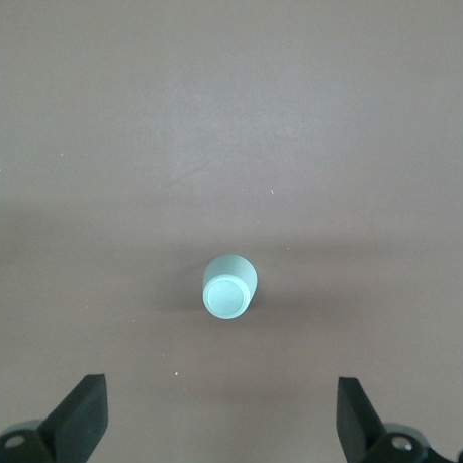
Query: What forward distance along the gripper's pointing direction separates the fingertips from the light blue cup at (230, 278)?
Result: Close to 296 mm.
Query: Please check if the fingers are aligned to the light blue cup at (230, 278) within 30 mm. Write 1 for yes and 0 for no.
Result: 1
